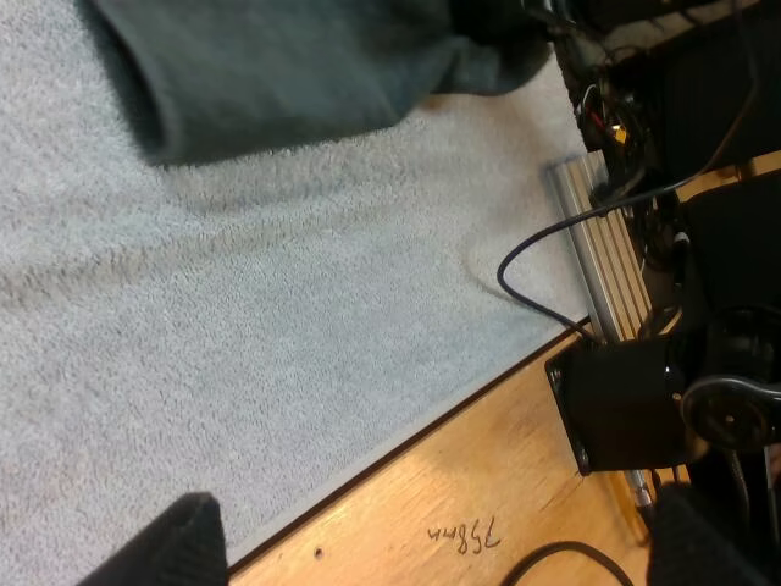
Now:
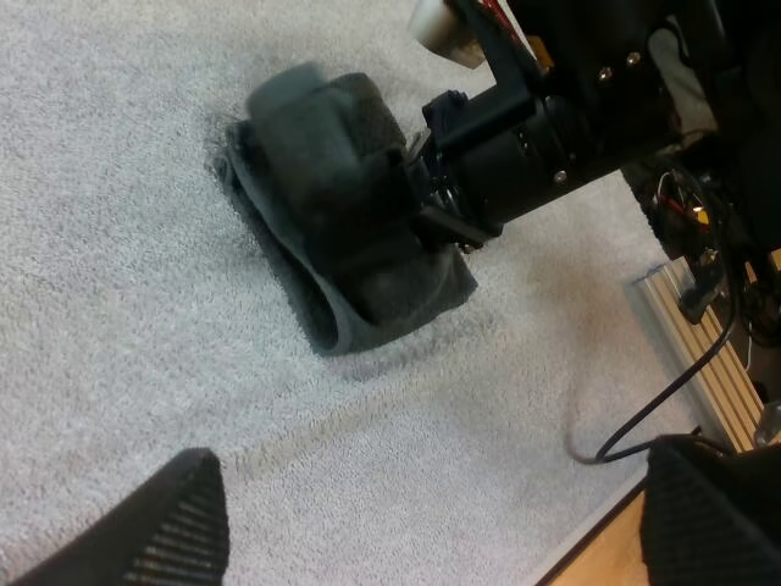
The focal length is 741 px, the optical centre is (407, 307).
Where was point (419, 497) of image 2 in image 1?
[308, 333]
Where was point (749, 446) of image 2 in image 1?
[632, 340]
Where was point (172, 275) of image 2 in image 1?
[55, 42]
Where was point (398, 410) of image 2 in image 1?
[297, 243]
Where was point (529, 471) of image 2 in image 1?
[422, 328]
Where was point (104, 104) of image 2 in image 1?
out of view
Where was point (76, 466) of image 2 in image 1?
out of view
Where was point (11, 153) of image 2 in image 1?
out of view
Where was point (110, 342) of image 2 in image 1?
out of view
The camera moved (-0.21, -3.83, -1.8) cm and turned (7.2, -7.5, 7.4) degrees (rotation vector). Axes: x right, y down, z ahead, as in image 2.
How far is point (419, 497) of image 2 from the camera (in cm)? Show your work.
Match in image 1: (308, 333)
Lens distortion: small
With the camera's turn undone = (308, 333) rotated by (-7.2, 7.5, -7.4) degrees = (415, 433)
Parallax in y = 433 - 497 = -64 px
Pixels from centre = 433 - 307 = 126 px
Depth = (focal length * move down - pixels from centre * move ahead) / parallax = (741 * (-3.83) - 126 * (-1.8)) / (-64) = (-2838.03 - (-226.8)) / (-64) = -2611.23 / (-64) = 40.8 cm
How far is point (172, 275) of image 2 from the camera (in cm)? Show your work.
Match in image 1: (55, 42)
Lens distortion: small
With the camera's turn undone = (55, 42) rotated by (-7.2, 7.5, -7.4) degrees = (154, 191)
Parallax in y = 191 - 275 = -84 px
Pixels from centre = 191 - 307 = -116 px
Depth = (focal length * move down - pixels from centre * move ahead) / parallax = (741 * (-3.83) - (-116) * (-1.8)) / (-84) = (-2838.03 - 208.8) / (-84) = -3046.83 / (-84) = 36.3 cm
